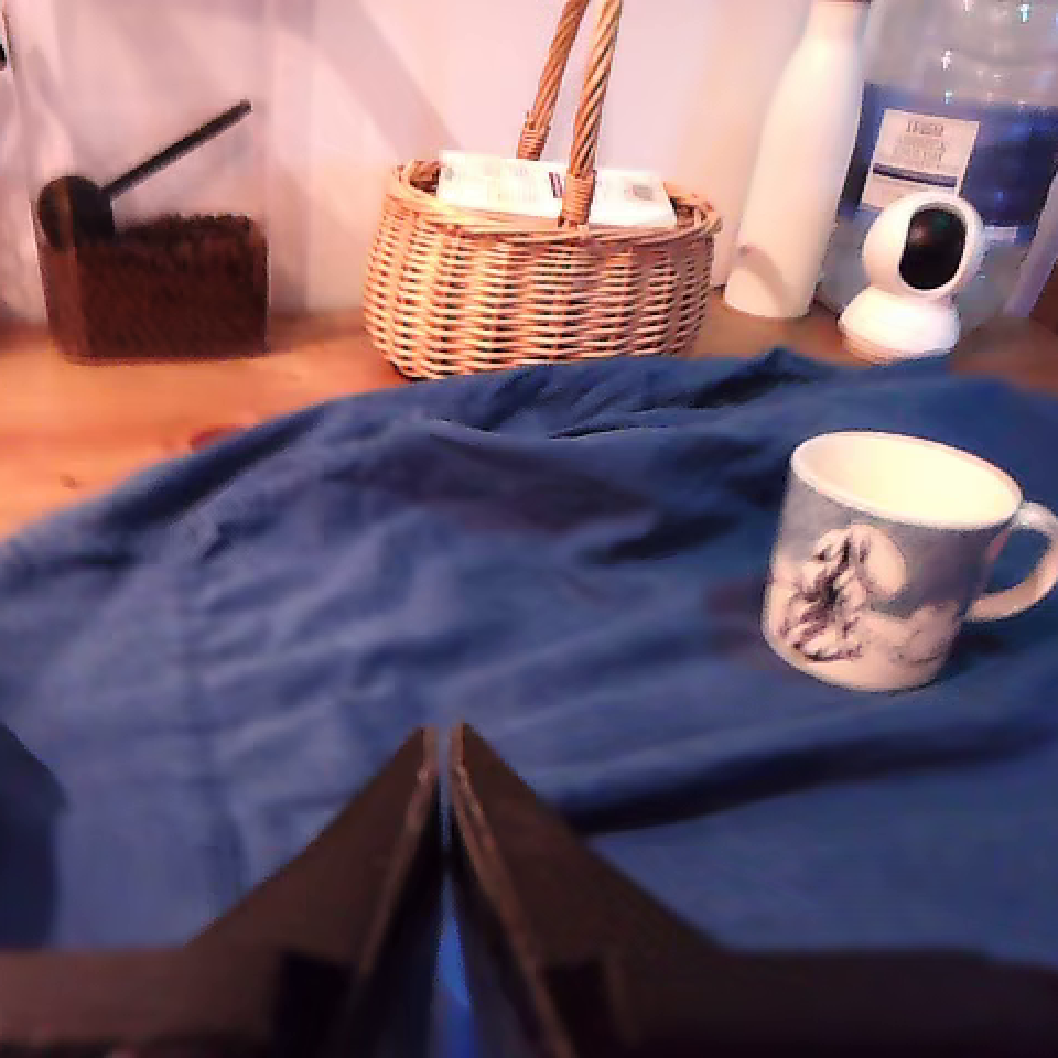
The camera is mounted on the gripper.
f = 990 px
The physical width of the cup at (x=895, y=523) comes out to 11 centimetres.
